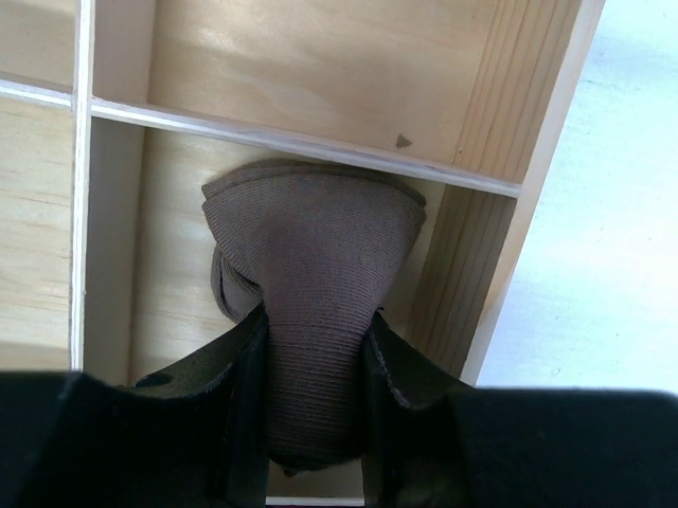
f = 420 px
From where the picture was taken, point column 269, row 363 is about 10.4 cm away.
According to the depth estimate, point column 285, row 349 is 11.0 cm from the camera.
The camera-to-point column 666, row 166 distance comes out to 16.5 cm.
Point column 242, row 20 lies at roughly 12.5 cm from the camera.
